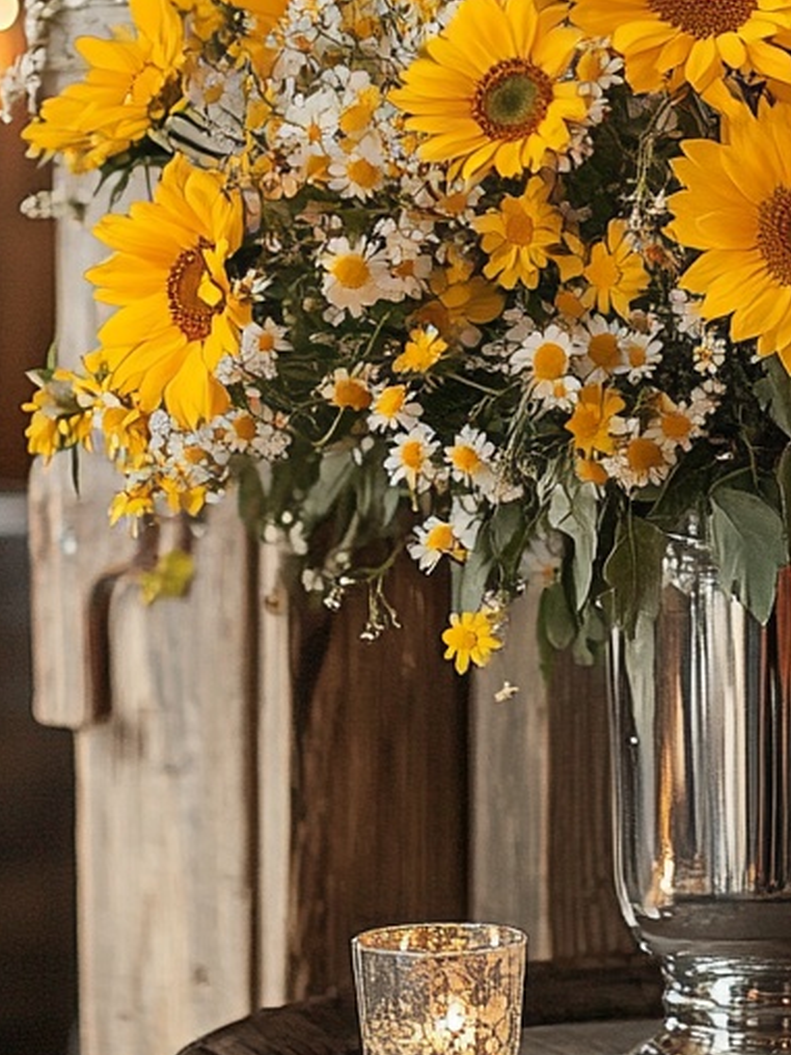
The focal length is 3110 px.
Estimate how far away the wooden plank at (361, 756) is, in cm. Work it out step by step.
Edge pixels: (293, 569), (293, 1000)
Physical size ≈ 27.0 cm
Size in pixels = 1000 - 569 = 431 px
Distance = focal length · physical size / size in pixels = 3110 · 27.0 / 431 = 194.8 cm
